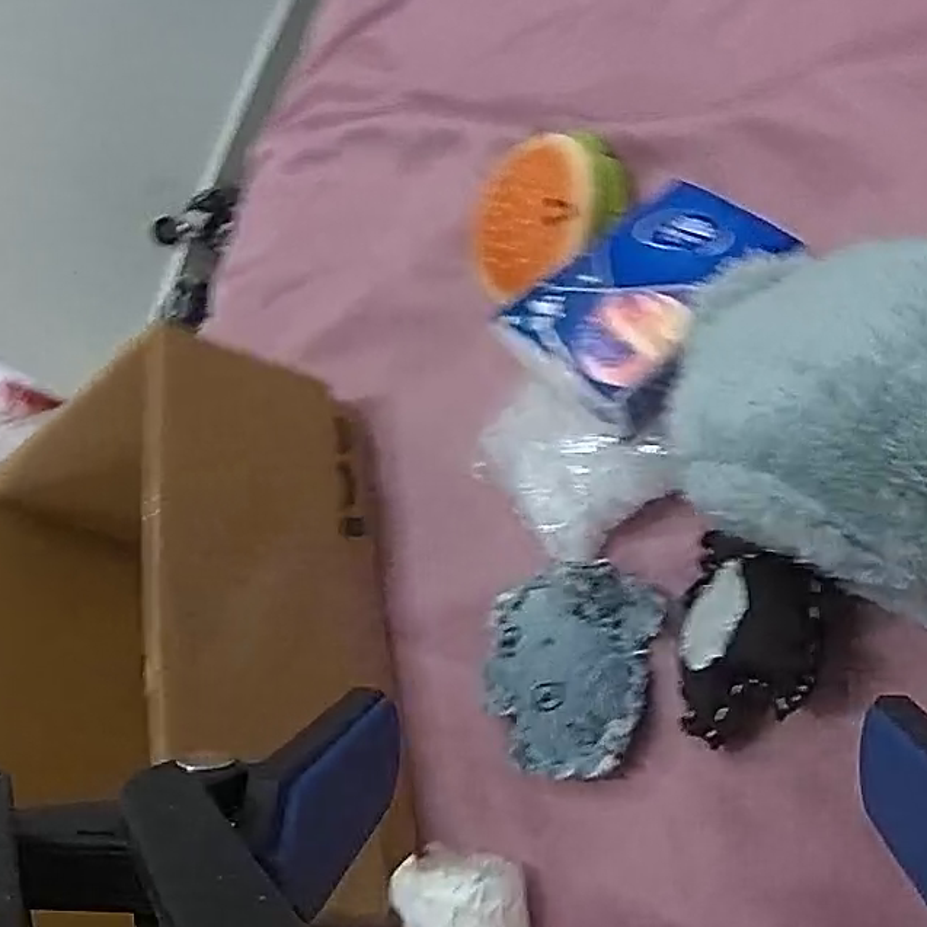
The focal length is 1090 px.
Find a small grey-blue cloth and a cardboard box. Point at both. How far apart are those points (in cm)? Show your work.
Small grey-blue cloth: pixel (569, 630), depth ≈ 29.9 cm
Cardboard box: pixel (181, 544), depth ≈ 30.4 cm
Offset in the image plane ≈ 11.8 cm
Depth offset = 30.4 − 29.9 = 0.5 cm
Total distance = √(offset in the image plane² + depth offset²) = √(11.8² + 0.5²) = 11.8 cm
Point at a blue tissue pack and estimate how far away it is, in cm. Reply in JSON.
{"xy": [610, 322], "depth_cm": 27.9}
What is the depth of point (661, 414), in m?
0.28
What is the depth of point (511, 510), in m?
0.34
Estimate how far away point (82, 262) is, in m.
1.33
